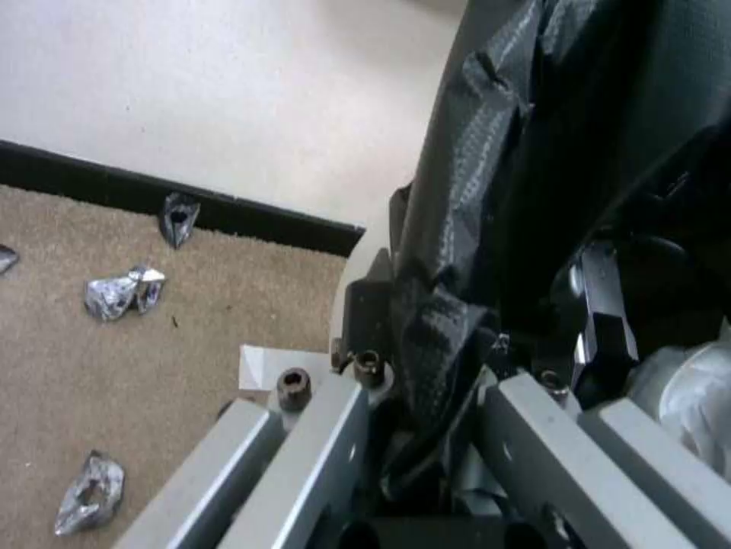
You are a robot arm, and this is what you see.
Q1. How long would a straight line from the surface at (63, 252) to the surface at (325, 170) be?
A1. 14.3 inches

Q2. Identify whichever of the surface at (325, 170) and the surface at (234, 85) lies farther from the camera.
A2. the surface at (325, 170)

Q3. Can you measure the surface at (234, 85) to the surface at (419, 111)?
A3. 9.8 inches

